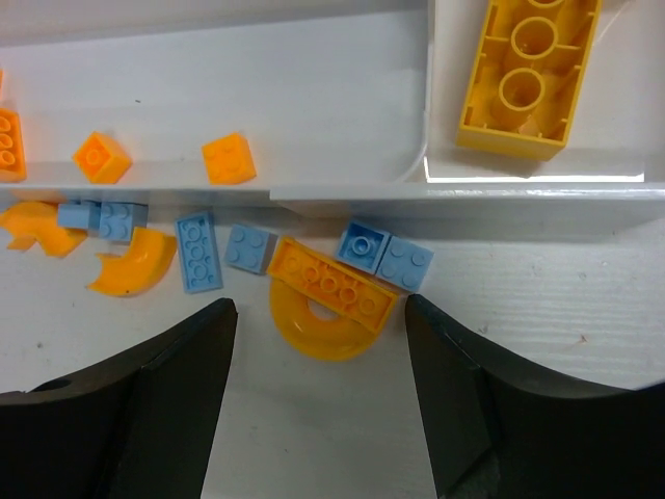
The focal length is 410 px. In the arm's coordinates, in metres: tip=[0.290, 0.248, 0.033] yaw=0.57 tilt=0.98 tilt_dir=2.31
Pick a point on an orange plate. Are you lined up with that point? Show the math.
Orange plate: pixel (333, 296)
Spot straight below the gripper: (322, 305)
Error right in the picture ≈ 0.004 m
Error up in the picture ≈ 0.002 m
Picture right, in the arm's axes = (cos(yaw), sin(yaw)) = (cos(0.57), sin(0.57)) = (0.842, 0.540)
Picture up, in the arm's axes = (-sin(yaw), cos(yaw)) = (-0.540, 0.842)
Move = error right * picture right + error up * picture up = 0.004 * (0.842, 0.540) + 0.002 * (-0.540, 0.842) = (0.002, 0.004) m
Target = tip + move = (0.290, 0.248) + (0.002, 0.004) = (0.292, 0.252) m
Distance to move = sqrt(0.002^2 + 0.004^2) = 0.004 m
Lined up (within 0.02 m)? 0.004 < 0.02, so yes
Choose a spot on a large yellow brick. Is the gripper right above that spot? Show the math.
Large yellow brick: pixel (530, 72)
Spot straight below the gripper: (322, 305)
Error right in the picture ≈ 0.071 m
Error up in the picture ≈ 0.070 m
Picture right, in the arm's axes = (cos(yaw), sin(yaw)) = (cos(0.57), sin(0.57)) = (0.842, 0.540)
Picture up, in the arm's axes = (-sin(yaw), cos(yaw)) = (-0.540, 0.842)
Move = error right * picture right + error up * picture up = 0.071 * (0.842, 0.540) + 0.070 * (-0.540, 0.842) = (0.022, 0.097) m
Target = tip + move = (0.290, 0.248) + (0.022, 0.097) = (0.312, 0.345) m
Distance to move = sqrt(0.022^2 + 0.097^2) = 0.099 m
Lined up (within 0.02 m)? 0.099 >= 0.02, so no
